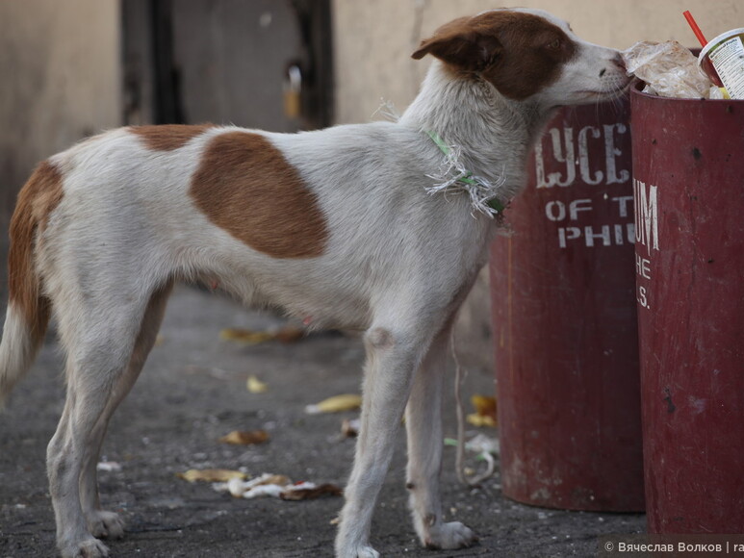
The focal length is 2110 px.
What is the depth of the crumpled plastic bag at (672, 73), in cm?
614.1
